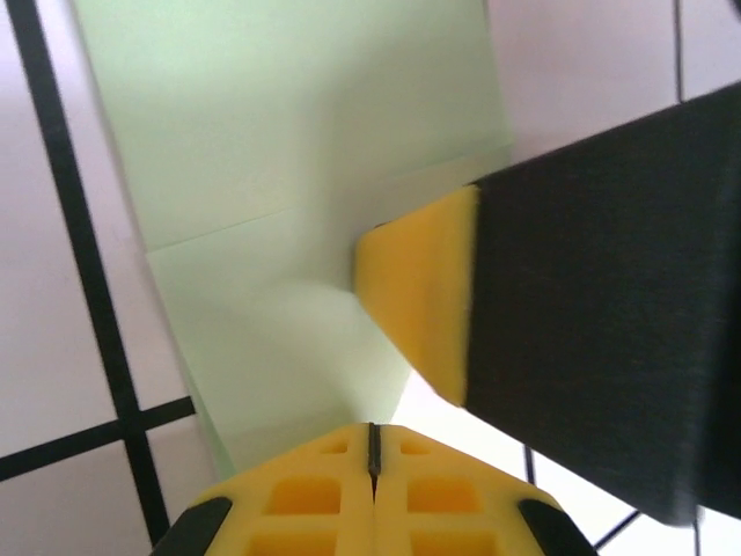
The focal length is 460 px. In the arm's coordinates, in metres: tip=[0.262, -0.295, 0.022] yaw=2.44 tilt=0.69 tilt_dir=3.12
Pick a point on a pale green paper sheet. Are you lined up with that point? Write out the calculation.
Pale green paper sheet: at (271, 121)
Spot straight below the gripper: (342, 426)
Offset right in the image ≈ -0.016 m
Offset up in the image ≈ 0.066 m
Image right, in the arm's axes = (cos(yaw), sin(yaw)) = (cos(2.44), sin(2.44)) = (-0.764, 0.645)
Image up, in the arm's axes = (-sin(yaw), cos(yaw)) = (-0.645, -0.764)
Move = offset right · image right + offset up · image up = -0.016 · (-0.764, 0.645) + 0.066 · (-0.645, -0.764) = (-0.030, -0.061) m
Goal = tip + move = (0.262, -0.295) + (-0.030, -0.061) = (0.232, -0.356) m
Length of the move = √((-0.030)² + (-0.061)²) = 0.068 m
Lined up (within 0.02 m)? 0.068 ≥ 0.02, so no
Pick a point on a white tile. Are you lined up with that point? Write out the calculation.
White tile: at (73, 506)
Spot straight below the gripper: (342, 426)
Offset right in the image ≈ -0.052 m
Offset up in the image ≈ -0.005 m
Image right, in the arm's axes = (cos(yaw), sin(yaw)) = (cos(2.44), sin(2.44)) = (-0.764, 0.645)
Image up, in the arm's axes = (-sin(yaw), cos(yaw)) = (-0.645, -0.764)
Move = offset right · image right + offset up · image up = -0.052 · (-0.764, 0.645) + (-0.005) · (-0.645, -0.764) = (0.043, -0.030) m
Goal = tip + move = (0.262, -0.295) + (0.043, -0.030) = (0.305, -0.325) m
Length of the move = √(0.043² + (-0.030)²) = 0.052 m
Lined up (within 0.02 m)? 0.052 ≥ 0.02, so no
